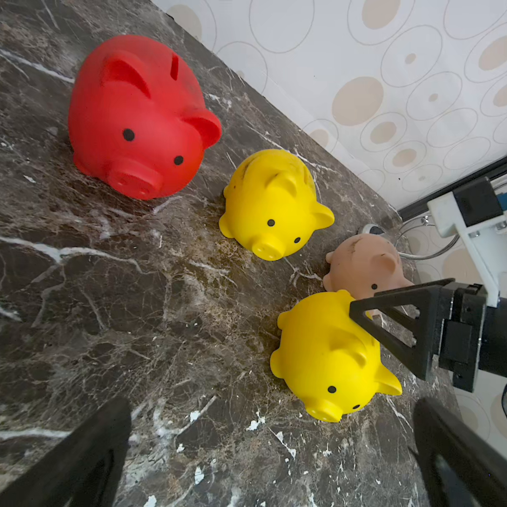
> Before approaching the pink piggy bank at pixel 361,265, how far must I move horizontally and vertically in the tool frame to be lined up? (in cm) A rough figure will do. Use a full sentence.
The sideways and vertical offset from the gripper's axis to the pink piggy bank at pixel 361,265 is 12 centimetres to the right and 10 centimetres down.
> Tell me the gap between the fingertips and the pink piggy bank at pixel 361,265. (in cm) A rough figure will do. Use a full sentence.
From the fingertips, the distance to the pink piggy bank at pixel 361,265 comes to 32 centimetres.
